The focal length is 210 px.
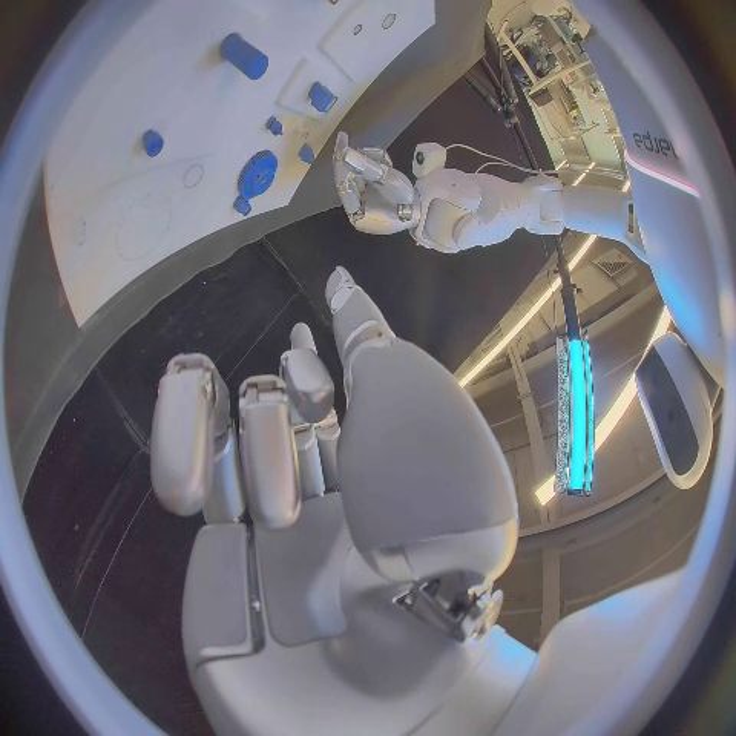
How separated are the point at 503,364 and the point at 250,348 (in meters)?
3.105

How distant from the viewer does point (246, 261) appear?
767 millimetres

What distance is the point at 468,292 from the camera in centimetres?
115.2

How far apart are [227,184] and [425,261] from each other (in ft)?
3.524

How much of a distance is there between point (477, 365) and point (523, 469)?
4.344 feet

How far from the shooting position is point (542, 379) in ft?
7.346

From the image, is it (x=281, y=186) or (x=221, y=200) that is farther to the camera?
(x=281, y=186)

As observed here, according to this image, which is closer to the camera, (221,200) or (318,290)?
(221,200)

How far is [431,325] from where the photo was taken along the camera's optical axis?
1254mm

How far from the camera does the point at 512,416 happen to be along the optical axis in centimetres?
237.7

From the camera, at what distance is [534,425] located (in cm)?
175.2

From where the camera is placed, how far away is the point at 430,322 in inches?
49.04

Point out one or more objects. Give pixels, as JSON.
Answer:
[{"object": "board", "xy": [109, 232]}]

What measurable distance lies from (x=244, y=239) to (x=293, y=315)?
23.31 inches

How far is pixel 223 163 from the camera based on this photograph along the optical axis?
152 millimetres

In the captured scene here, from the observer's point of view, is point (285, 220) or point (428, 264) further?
point (428, 264)

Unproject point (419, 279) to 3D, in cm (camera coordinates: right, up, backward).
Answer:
(33.3, 40.6, -111.7)

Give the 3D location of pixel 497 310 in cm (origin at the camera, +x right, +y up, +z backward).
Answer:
(92.0, 31.2, -119.8)
